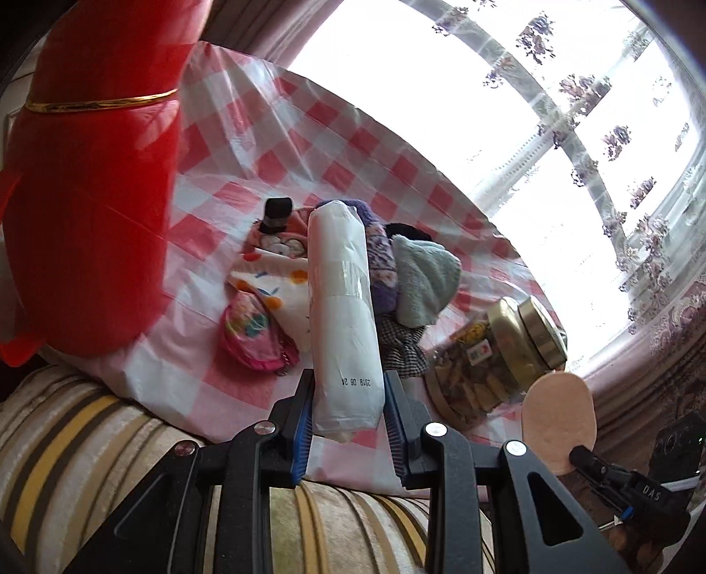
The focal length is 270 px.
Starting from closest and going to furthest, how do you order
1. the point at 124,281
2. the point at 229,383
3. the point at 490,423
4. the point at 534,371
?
the point at 124,281 → the point at 229,383 → the point at 534,371 → the point at 490,423

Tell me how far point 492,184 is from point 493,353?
573 mm

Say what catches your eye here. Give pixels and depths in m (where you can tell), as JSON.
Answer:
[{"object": "checked tablecloth", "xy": [309, 146], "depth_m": 0.475}, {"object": "red flask", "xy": [88, 199]}, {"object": "pale blue fleece", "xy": [424, 283], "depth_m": 0.291}, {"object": "patterned cloth", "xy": [274, 287], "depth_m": 0.230}, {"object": "white wrapped roll", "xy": [342, 318], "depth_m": 0.112}, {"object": "pink pouch", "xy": [252, 331], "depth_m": 0.204}]

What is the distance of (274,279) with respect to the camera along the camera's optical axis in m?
0.238

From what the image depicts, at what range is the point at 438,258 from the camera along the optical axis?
305mm

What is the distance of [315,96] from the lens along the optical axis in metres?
0.465

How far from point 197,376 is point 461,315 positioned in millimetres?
490

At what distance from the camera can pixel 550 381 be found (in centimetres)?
19.4

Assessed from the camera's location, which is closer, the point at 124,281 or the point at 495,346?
the point at 124,281

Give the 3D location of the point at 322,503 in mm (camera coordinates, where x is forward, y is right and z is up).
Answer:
(151, -18, -138)

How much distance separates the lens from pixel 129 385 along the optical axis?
0.139m

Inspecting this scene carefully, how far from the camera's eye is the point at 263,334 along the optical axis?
0.212 metres

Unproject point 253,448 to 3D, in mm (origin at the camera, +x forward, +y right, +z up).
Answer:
(69, -28, -43)

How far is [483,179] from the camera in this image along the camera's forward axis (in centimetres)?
62.5

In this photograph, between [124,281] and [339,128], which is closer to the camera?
[124,281]

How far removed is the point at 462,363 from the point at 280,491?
0.799ft

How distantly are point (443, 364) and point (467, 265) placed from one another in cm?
35.9

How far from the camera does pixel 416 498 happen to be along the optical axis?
22.5cm
